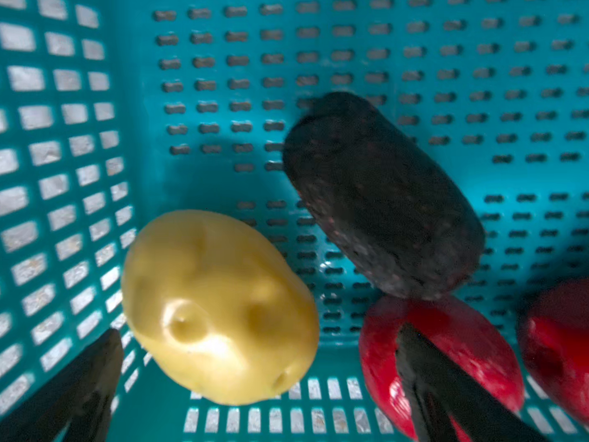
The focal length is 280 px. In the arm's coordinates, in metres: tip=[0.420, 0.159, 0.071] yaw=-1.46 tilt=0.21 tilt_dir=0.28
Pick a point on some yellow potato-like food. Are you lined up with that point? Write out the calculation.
Yellow potato-like food: at (221, 309)
Going straight down, the gripper lands at: (258, 330)
Offset right in the image ≈ -0.013 m
Offset up in the image ≈ 0.009 m
Image right, in the arm's axes = (cos(yaw), sin(yaw)) = (cos(-1.46), sin(-1.46)) = (0.111, -0.994)
Image up, in the arm's axes = (-sin(yaw), cos(yaw)) = (0.994, 0.111)
Move = offset right × image right + offset up × image up = -0.013 × (0.111, -0.994) + 0.009 × (0.994, 0.111) = (0.008, 0.014) m
Goal = tip + move = (0.420, 0.159) + (0.008, 0.014) = (0.428, 0.173) m
Length of the move = √(0.008² + 0.014²) = 0.016 m
Lined up (within 0.02 m)? 0.016 < 0.02, so yes
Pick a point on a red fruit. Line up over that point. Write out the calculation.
Red fruit: at (445, 320)
Going straight down, the gripper lands at: (258, 330)
Offset right in the image ≈ 0.078 m
Offset up in the image ≈ -0.008 m, ignoring height (the point only appears above the landing spot because of the viewpoint)
Image right, in the arm's axes = (cos(yaw), sin(yaw)) = (cos(-1.46), sin(-1.46)) = (0.111, -0.994)
Image up, in the arm's axes = (-sin(yaw), cos(yaw)) = (0.994, 0.111)
Move = offset right × image right + offset up × image up = 0.078 × (0.111, -0.994) + (-0.008) × (0.994, 0.111) = (0.001, -0.078) m
Goal = tip + move = (0.420, 0.159) + (0.001, -0.078) = (0.421, 0.081) m
Length of the move = √(0.001² + (-0.078)²) = 0.078 m
Already lined up (within 0.02 m)? 0.078 ≥ 0.02, so no
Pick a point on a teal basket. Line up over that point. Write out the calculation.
Teal basket: at (98, 82)
Going straight down, the gripper lands at: (258, 330)
Offset right in the image ≈ -0.064 m
Offset up in the image ≈ 0.082 m
Image right, in the arm's axes = (cos(yaw), sin(yaw)) = (cos(-1.46), sin(-1.46)) = (0.111, -0.994)
Image up, in the arm's axes = (-sin(yaw), cos(yaw)) = (0.994, 0.111)
Move = offset right × image right + offset up × image up = -0.064 × (0.111, -0.994) + 0.082 × (0.994, 0.111) = (0.074, 0.073) m
Goal = tip + move = (0.420, 0.159) + (0.074, 0.073) = (0.494, 0.232) m
Length of the move = √(0.074² + 0.073²) = 0.104 m
Already lined up (within 0.02 m)? 0.104 ≥ 0.02, so no
